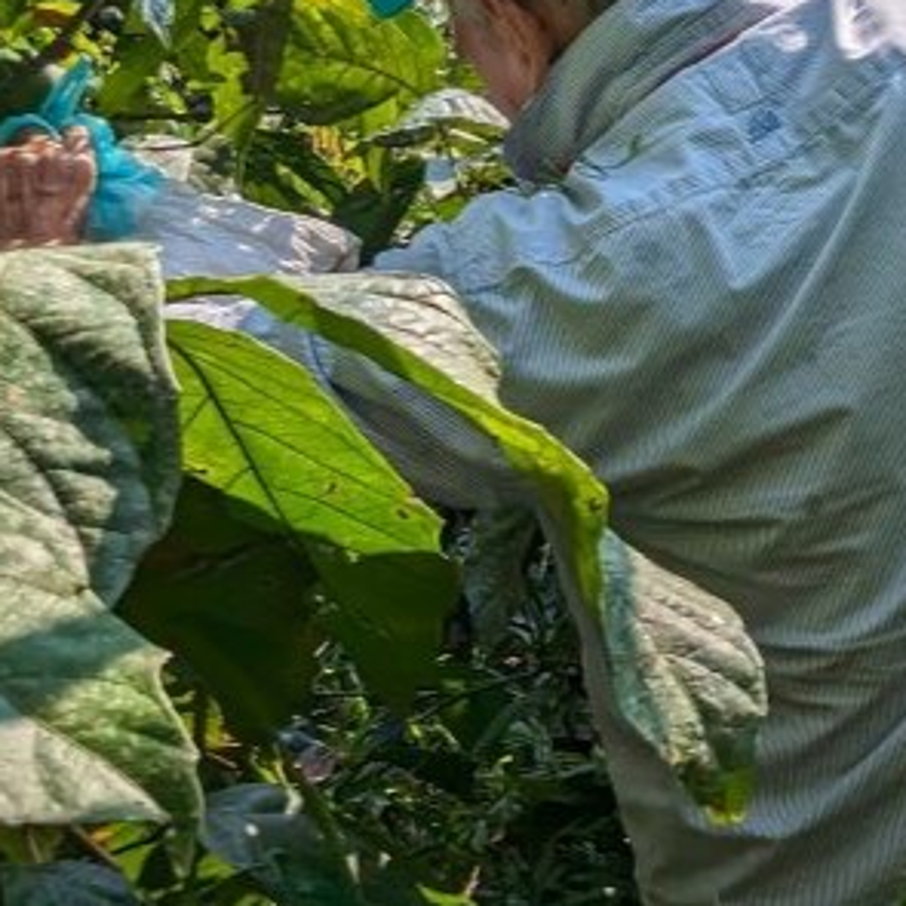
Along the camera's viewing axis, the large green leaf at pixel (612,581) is 101.9 centimetres out.
